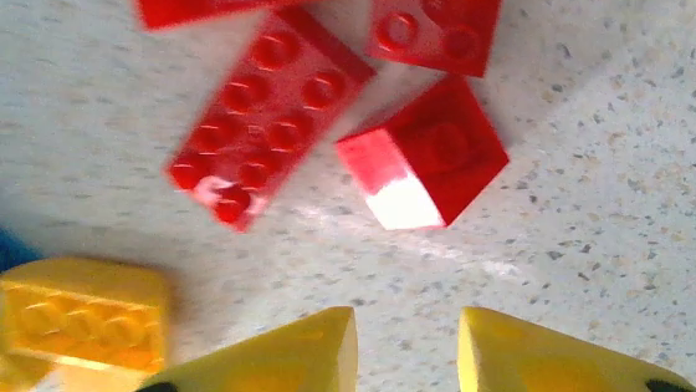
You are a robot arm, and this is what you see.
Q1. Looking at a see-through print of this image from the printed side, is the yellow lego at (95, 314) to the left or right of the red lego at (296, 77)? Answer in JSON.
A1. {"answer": "left"}

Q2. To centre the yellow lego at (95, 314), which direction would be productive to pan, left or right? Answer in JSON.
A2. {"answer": "left"}

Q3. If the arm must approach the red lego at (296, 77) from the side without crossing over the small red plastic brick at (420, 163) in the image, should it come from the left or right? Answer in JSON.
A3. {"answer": "left"}

